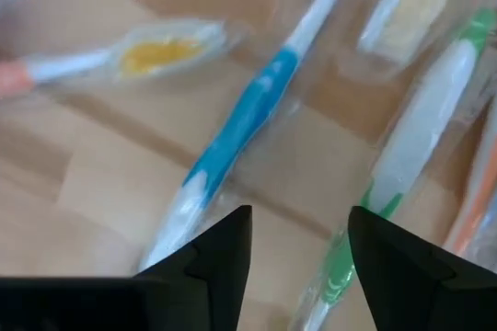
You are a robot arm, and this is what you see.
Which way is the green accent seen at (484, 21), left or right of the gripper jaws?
Right

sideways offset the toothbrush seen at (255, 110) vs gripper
Left: 1.6cm

